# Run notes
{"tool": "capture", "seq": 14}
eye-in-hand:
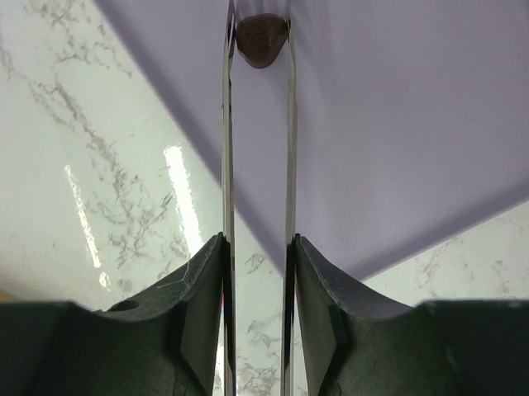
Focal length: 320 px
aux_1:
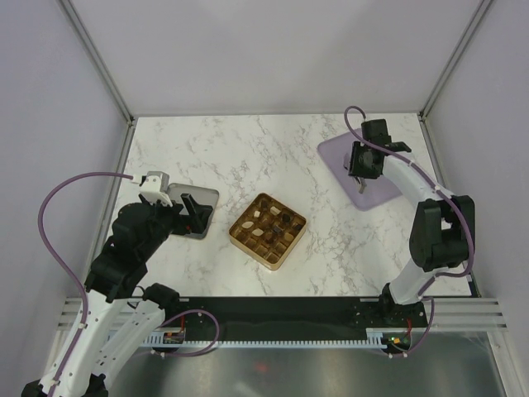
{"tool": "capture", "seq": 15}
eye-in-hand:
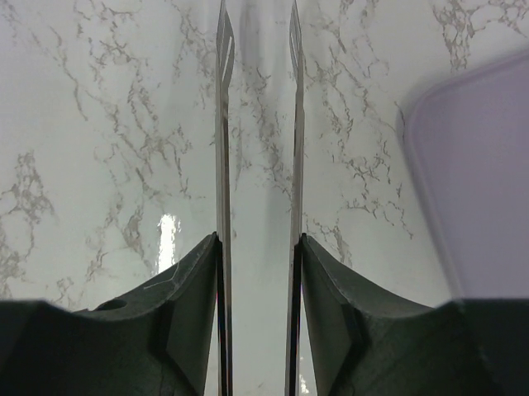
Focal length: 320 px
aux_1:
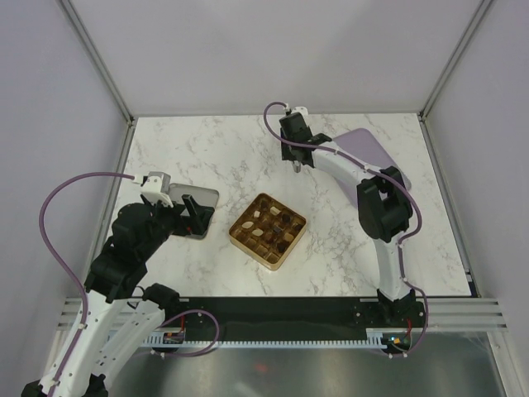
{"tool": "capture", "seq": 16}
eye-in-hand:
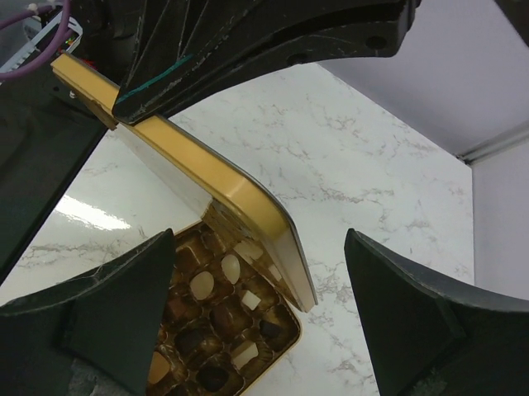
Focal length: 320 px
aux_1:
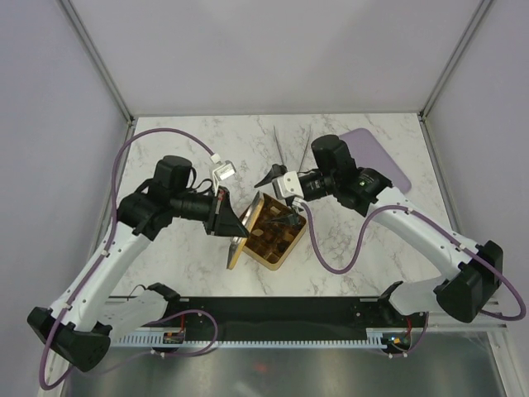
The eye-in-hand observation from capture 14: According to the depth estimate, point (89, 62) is 22.0 cm from the camera.
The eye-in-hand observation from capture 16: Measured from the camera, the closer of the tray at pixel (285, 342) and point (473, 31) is the tray at pixel (285, 342).
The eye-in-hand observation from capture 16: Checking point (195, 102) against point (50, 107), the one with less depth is point (195, 102).
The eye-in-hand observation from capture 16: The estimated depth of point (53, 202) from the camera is 36.2 cm.
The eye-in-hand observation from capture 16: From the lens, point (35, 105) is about 38.3 cm away.
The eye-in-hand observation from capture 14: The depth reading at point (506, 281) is 24.1 cm.
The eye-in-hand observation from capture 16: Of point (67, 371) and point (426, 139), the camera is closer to point (67, 371).
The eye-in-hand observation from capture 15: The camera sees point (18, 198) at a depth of 23.1 cm.
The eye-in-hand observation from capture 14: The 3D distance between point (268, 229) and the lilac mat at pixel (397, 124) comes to 11.5 cm.
